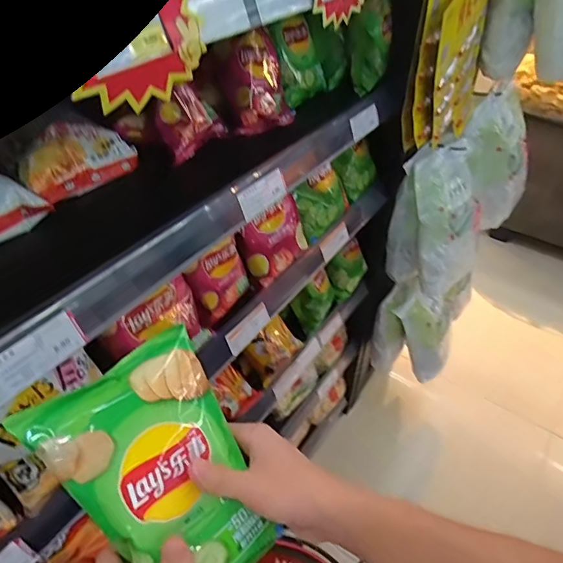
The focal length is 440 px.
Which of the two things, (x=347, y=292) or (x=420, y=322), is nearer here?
(x=347, y=292)

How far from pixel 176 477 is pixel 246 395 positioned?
58.9 cm

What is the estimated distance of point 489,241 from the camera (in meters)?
2.289

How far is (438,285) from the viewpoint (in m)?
1.078

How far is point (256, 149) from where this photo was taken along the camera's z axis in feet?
2.601

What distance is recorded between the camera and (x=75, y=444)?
29.7 centimetres

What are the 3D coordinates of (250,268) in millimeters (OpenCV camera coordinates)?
(-51, -21, 731)

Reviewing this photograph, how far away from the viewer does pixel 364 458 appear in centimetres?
162.9

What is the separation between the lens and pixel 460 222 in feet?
3.359

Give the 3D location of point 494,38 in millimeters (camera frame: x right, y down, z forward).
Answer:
(457, -523, 956)

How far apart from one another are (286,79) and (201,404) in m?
0.579

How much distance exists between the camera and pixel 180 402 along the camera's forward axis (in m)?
0.332

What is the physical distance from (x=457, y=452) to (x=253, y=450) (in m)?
1.414

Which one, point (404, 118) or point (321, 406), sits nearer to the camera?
point (404, 118)

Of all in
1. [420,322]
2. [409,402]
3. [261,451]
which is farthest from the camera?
[409,402]

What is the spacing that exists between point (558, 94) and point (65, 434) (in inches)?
81.45

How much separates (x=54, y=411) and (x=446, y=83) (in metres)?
0.813

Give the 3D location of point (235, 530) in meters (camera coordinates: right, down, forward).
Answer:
(-0.034, 0.184, 0.327)

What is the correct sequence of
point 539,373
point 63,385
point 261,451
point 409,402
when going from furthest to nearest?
point 539,373
point 409,402
point 63,385
point 261,451

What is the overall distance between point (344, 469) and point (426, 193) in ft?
3.656

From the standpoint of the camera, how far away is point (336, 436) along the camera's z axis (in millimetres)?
1634

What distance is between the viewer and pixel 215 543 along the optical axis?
0.317 m

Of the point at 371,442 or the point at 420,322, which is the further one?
the point at 371,442
